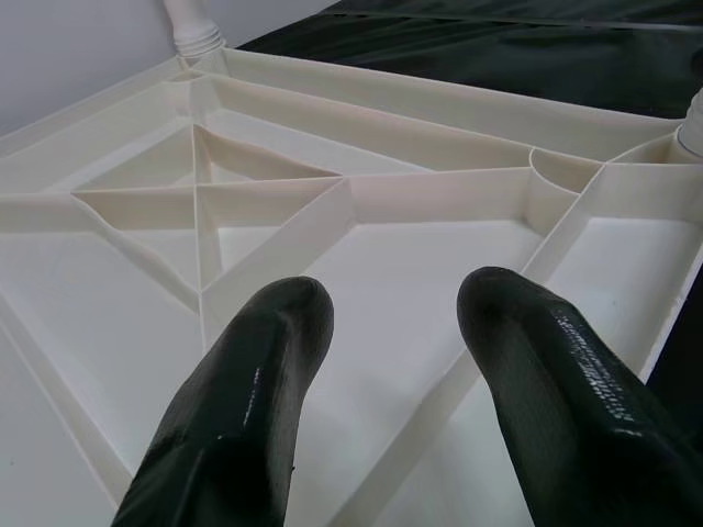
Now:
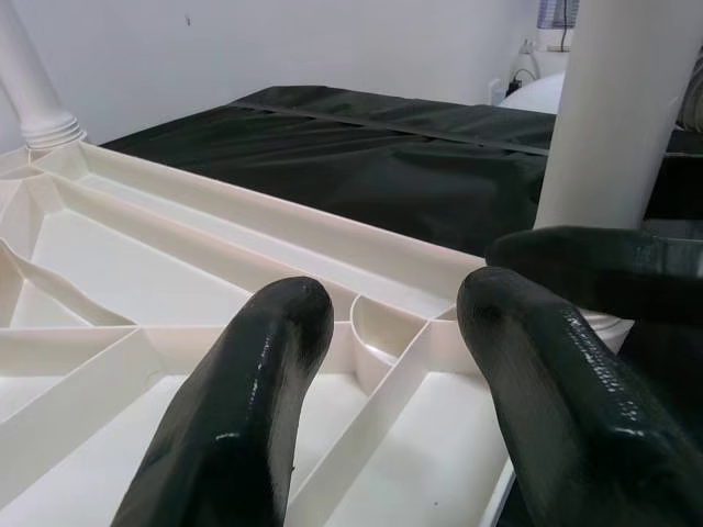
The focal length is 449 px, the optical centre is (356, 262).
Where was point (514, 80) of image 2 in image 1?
out of view
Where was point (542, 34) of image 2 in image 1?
out of view
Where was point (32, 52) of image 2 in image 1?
out of view
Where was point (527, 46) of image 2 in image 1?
out of view
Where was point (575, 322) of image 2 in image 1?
on the gripper
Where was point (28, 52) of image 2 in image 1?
out of view
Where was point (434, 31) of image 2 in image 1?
out of view
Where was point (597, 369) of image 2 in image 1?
on the gripper
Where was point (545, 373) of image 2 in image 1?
on the gripper
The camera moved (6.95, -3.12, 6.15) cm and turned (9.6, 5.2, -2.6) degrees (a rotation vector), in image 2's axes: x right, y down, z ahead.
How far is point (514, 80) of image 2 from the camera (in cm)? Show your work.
In image 1: out of view, so can't triangulate
Estimated depth ≈ 106.5 cm
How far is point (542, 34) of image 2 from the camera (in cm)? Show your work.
In image 1: out of view, so can't triangulate
Estimated depth ≈ 109.1 cm
